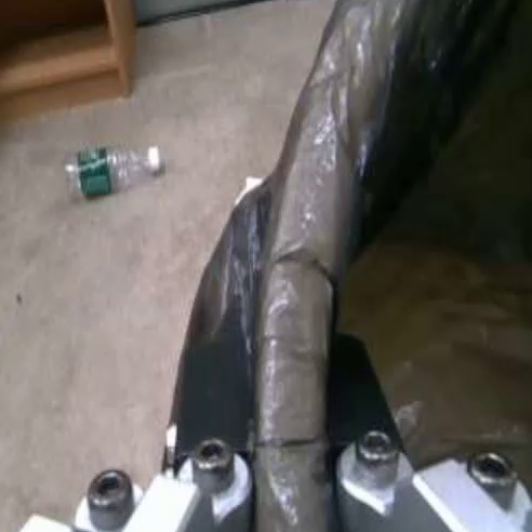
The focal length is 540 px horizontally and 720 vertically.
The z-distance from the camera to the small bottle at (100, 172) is 38 inches.
